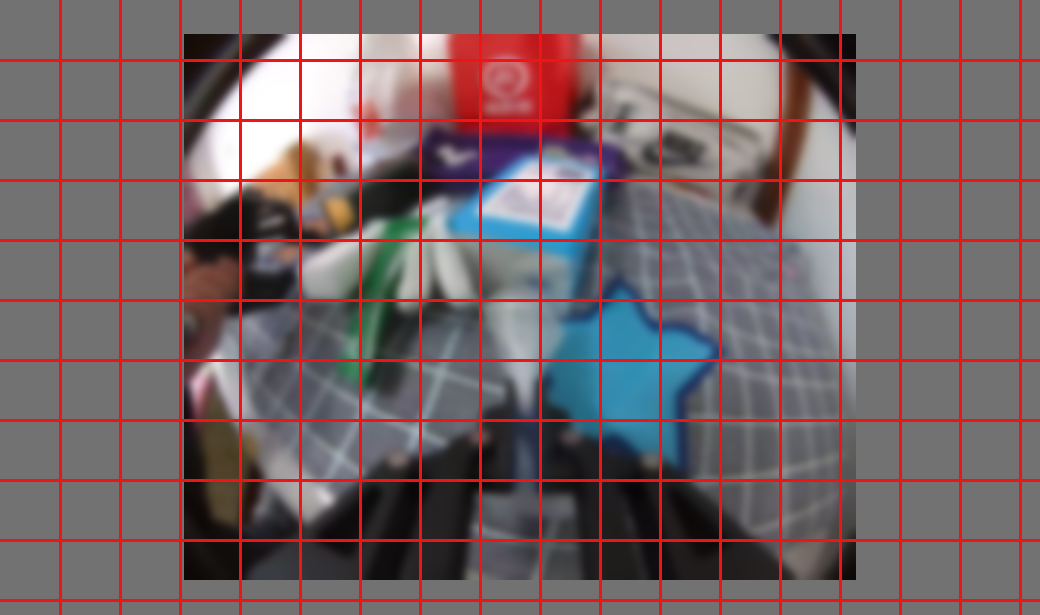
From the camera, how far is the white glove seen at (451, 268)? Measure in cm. 14.8 centimetres
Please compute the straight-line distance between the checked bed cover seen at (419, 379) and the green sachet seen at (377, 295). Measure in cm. 6.1 centimetres
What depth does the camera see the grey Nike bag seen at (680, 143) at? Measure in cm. 29.5 centimetres
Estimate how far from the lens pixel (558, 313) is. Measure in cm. 17.4 centimetres
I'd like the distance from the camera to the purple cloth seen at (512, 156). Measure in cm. 37.9 centimetres
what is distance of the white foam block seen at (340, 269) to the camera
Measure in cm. 13.8 centimetres
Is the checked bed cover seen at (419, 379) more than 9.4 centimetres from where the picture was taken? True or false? True
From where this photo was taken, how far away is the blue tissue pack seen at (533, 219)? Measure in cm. 15.3 centimetres
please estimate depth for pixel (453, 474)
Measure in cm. 6.1 centimetres
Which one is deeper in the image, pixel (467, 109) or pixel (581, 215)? Pixel (467, 109)
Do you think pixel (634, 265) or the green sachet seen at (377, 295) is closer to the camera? The green sachet seen at (377, 295)
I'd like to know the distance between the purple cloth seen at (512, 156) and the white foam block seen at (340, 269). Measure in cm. 35.9 centimetres
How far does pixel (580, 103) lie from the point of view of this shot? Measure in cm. 37.0 centimetres
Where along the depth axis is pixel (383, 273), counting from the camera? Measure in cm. 15.2 centimetres
